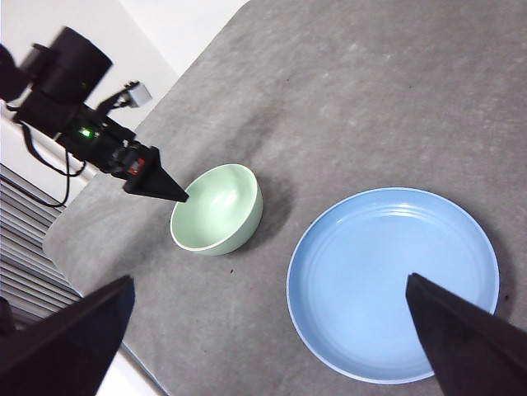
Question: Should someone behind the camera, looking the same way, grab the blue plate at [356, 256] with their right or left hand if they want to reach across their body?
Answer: left

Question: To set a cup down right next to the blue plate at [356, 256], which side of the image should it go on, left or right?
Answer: right

